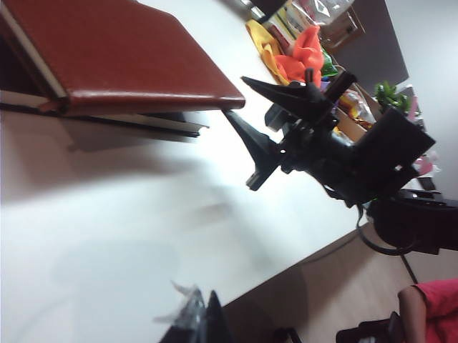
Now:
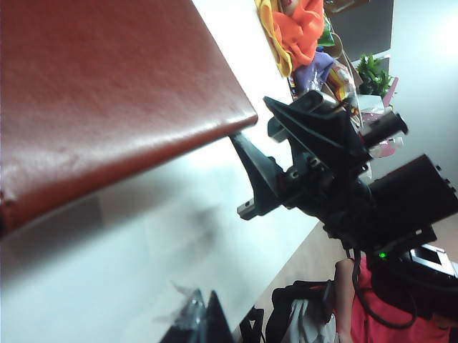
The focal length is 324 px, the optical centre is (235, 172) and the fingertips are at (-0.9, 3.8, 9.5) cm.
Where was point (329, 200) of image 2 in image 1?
[310, 150]
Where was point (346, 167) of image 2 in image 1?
[313, 114]
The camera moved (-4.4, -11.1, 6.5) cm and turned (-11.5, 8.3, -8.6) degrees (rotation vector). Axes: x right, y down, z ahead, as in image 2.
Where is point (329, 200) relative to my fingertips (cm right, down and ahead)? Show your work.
In image 1: (310, 150)
Lens distortion: small
Corrected for the turn = (310, 150) rotated by (11.5, -8.3, 8.6) degrees = (271, 93)
Disparity in y = 93 - 200 = -107 px
Pixels from centre = 93 - 172 = -79 px
Depth = (focal length * move down - pixels from centre * move ahead) / disparity = (324 * (-11.1) - (-79) * 6.5) / (-107) = (-3596.4 - (-513.5)) / (-107) = -3082.9 / (-107) = 28.8 cm
Right of the camera = (x - centre x) * depth / focal length = (329 - 235) * 28.8 / 324 = 8.4 cm
Down from the camera = (y - centre y) * depth / focal length = (200 - 172) * 28.8 / 324 = 2.5 cm
Offset = (right, down, depth) - fingertips = (8.4, 2.5, 28.8) - (-0.9, 3.8, 9.5) = (9.3, -1.3, 19.3) cm
Would the fingertips close on that exact spot? no
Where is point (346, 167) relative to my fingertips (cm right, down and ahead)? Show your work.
In image 1: (313, 114)
Lens distortion: small
Corrected for the turn = (313, 114) rotated by (11.5, -8.3, 8.6) degrees = (280, 56)
Disparity in y = 56 - 167 = -111 px
Pixels from centre = 56 - 172 = -116 px
Depth = (focal length * move down - pixels from centre * move ahead) / disparity = (324 * (-11.1) - (-116) * 6.5) / (-111) = (-3596.4 - (-754)) / (-111) = -2842.4 / (-111) = 25.6 cm
Right of the camera = (x - centre x) * depth / focal length = (346 - 235) * 25.6 / 324 = 8.8 cm
Down from the camera = (y - centre y) * depth / focal length = (167 - 172) * 25.6 / 324 = -0.4 cm
Offset = (right, down, depth) - fingertips = (8.8, -0.4, 25.6) - (-0.9, 3.8, 9.5) = (9.7, -4.2, 16.1) cm
Would the fingertips close on that exact spot? no
